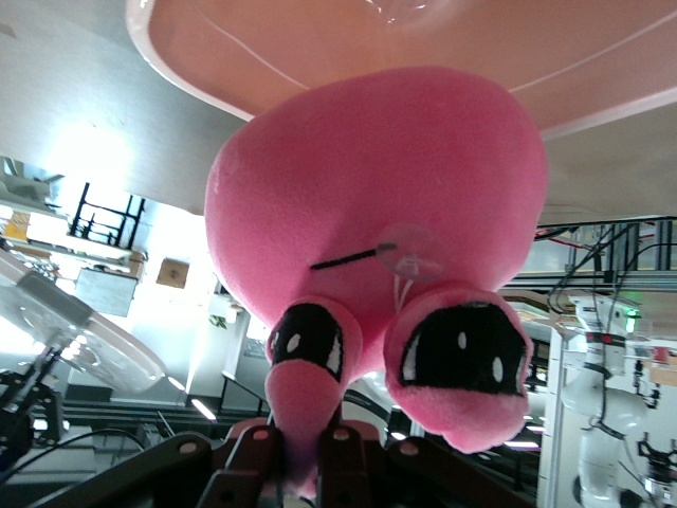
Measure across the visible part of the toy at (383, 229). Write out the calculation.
Actual span ≈ 14.1 cm
Endpoints: (346, 81), (435, 432)
Span in the image = √((435 - 346)² + (432 - 81)²) = 362 px
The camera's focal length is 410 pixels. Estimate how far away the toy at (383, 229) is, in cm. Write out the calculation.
Distance = focal length · actual span / span in the image = 410 · 14.1 / 362 = 16.0 cm
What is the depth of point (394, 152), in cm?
15.8
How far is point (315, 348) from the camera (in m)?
0.134
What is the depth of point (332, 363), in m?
0.133
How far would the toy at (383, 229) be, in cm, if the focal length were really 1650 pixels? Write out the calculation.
Distance = focal length · actual span / span in the image = 1650 · 14.1 / 362 = 64.3 cm
